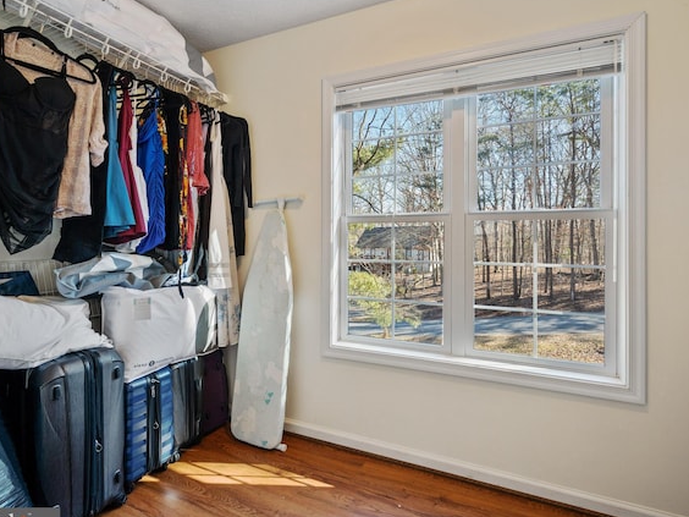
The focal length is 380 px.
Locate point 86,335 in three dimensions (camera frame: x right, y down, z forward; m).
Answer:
(-1.13, 0.34, 1.73)

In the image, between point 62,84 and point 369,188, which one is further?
point 369,188

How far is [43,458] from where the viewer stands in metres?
1.54

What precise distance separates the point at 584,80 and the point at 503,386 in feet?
5.06

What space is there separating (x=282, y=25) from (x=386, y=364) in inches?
85.9

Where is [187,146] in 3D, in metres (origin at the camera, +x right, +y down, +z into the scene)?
(-0.90, -0.65, 2.21)

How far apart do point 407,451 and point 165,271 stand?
1.70m

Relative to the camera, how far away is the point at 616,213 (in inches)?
69.0

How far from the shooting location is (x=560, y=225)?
1903 mm

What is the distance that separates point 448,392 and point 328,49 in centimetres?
212

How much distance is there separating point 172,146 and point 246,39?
101 cm

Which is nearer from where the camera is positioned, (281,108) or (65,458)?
(65,458)

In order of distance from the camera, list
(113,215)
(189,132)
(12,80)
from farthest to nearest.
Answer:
(189,132) → (113,215) → (12,80)

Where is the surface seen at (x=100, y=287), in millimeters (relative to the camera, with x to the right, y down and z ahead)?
(-1171, 139, 1888)

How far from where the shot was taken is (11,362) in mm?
1519

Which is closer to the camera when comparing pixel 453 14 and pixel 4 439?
pixel 4 439

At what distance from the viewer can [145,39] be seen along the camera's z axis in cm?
207

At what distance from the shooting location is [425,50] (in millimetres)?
2047

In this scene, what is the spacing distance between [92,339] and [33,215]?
57 centimetres

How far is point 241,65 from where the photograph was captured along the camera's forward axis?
262 cm

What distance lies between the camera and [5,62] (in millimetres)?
1504

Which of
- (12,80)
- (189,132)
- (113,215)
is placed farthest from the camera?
(189,132)

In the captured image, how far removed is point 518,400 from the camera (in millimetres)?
1896
